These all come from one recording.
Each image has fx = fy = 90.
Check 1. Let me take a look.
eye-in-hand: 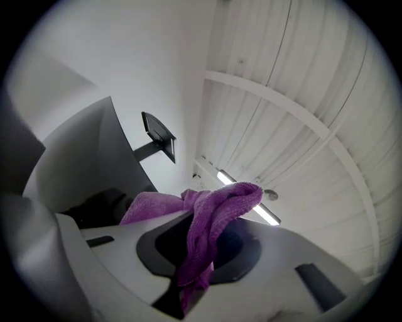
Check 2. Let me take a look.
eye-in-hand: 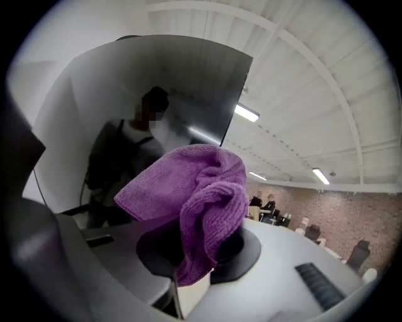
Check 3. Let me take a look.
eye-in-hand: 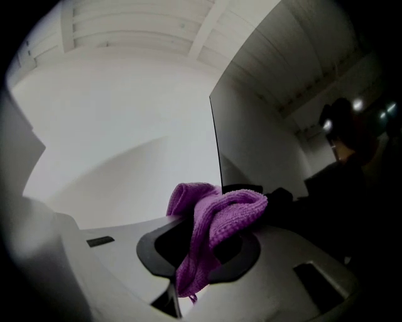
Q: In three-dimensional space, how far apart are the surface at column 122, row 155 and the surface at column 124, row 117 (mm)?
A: About 133 millimeters
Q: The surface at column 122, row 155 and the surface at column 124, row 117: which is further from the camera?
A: The surface at column 124, row 117
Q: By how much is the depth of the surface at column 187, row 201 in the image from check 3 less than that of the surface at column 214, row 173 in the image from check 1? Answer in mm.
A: 2230 millimeters
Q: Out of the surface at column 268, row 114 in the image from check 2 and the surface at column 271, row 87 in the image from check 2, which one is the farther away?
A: The surface at column 268, row 114 in the image from check 2
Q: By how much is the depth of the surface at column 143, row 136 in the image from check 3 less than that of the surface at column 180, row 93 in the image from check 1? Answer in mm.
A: 739 millimeters
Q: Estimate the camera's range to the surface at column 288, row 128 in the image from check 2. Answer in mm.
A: About 1626 millimeters
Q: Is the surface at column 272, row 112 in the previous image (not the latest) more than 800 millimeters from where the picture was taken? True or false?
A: True
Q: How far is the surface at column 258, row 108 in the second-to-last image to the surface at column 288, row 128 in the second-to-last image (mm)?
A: About 845 millimeters
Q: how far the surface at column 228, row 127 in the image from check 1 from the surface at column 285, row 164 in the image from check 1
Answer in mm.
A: About 955 millimeters
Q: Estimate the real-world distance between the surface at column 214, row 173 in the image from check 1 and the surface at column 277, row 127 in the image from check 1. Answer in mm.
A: About 1689 millimeters
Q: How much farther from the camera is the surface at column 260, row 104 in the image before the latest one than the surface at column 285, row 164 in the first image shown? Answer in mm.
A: 490 millimeters
